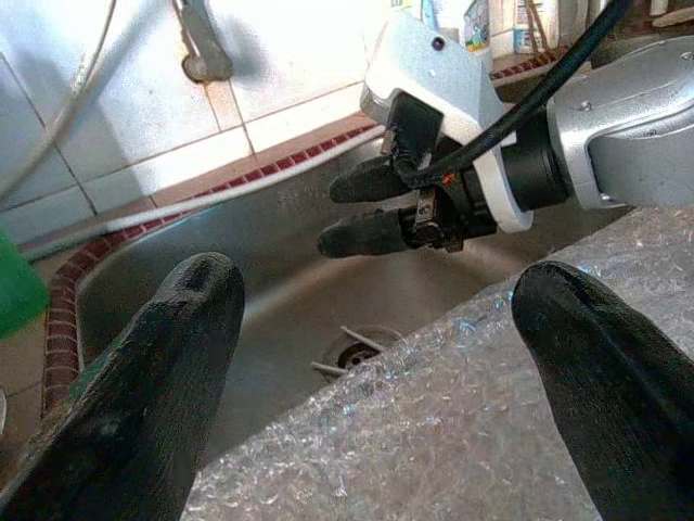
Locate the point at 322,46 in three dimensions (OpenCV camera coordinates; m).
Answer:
(-0.033, -0.267, 0.540)

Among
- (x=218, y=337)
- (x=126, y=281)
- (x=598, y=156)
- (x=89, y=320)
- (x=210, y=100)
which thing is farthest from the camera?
(x=210, y=100)

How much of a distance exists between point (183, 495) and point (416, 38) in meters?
0.175

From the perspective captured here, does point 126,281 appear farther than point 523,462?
Yes

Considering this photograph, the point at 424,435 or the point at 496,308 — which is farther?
the point at 496,308

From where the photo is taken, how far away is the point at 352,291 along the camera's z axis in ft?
1.678

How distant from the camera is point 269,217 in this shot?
18.82 inches

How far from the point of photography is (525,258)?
445 mm

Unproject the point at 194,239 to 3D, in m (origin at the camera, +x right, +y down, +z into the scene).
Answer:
(-0.158, -0.021, 0.442)

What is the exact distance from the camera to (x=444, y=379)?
16.3cm

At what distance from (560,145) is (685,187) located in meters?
0.045

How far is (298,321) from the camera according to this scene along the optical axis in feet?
1.601

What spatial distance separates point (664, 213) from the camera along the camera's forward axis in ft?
0.717

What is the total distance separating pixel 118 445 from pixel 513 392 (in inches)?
5.23

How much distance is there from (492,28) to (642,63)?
0.596 meters

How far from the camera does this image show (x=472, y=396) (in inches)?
6.09

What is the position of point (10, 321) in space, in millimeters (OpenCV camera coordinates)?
(-232, 42, 295)

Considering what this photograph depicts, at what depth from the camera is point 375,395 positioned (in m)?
0.164

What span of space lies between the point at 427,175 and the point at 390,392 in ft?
0.271

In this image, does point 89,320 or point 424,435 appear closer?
point 424,435

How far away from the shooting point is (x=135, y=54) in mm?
436

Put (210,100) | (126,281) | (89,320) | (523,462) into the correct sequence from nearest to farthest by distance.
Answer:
(523,462) < (89,320) < (126,281) < (210,100)

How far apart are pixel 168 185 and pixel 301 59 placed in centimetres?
22.2
